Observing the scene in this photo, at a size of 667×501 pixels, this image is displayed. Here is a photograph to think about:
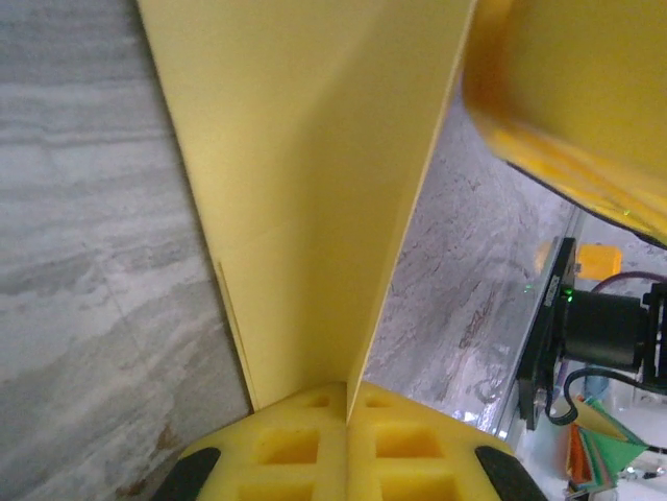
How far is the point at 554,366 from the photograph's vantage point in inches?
12.65

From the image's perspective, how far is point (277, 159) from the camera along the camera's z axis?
7.5 cm

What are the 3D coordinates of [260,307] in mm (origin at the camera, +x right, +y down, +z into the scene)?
(-15, 11, 77)

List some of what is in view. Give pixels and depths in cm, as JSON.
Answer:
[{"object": "sheet", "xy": [313, 209], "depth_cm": 8.2}]

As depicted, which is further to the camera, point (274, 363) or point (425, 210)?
point (425, 210)

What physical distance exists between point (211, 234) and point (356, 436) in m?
0.04

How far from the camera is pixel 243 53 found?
0.07m

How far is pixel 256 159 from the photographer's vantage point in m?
0.07

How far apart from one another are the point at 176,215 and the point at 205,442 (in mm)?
37

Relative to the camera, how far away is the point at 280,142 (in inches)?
2.92

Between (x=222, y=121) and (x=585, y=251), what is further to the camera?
(x=585, y=251)

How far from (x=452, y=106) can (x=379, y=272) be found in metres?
0.09

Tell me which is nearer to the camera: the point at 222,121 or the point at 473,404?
the point at 222,121

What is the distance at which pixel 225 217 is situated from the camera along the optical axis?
69mm

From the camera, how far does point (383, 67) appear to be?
8.0 cm

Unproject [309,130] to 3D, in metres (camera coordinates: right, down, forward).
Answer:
(-0.006, -0.023, 0.078)

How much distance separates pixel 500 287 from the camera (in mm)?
226

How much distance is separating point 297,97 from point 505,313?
0.21 m
